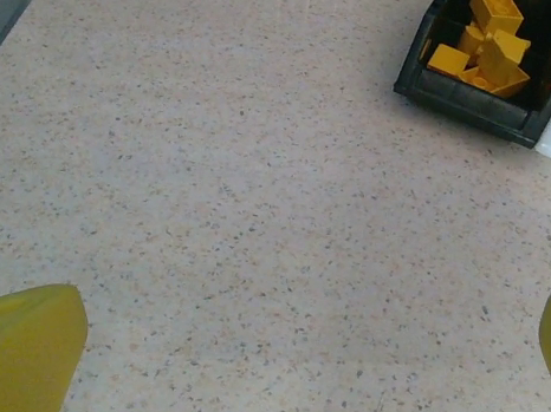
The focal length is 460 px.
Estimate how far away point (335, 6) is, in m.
0.50
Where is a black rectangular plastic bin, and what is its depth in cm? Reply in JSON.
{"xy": [550, 5], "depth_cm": 44.2}
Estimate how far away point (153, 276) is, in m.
0.29
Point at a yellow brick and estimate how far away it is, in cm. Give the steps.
Position in the image: (492, 5)
Opposite edges: (472, 9), (519, 11)
Size in pixels = sqrt((519 - 472)^2 + (11 - 9)^2) = 47 px
True size: about 4.3 cm
Depth = focal length * true size / size in pixels = 460 * 4.3 / 47 = 42.1 cm
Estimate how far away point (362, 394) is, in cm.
25.8
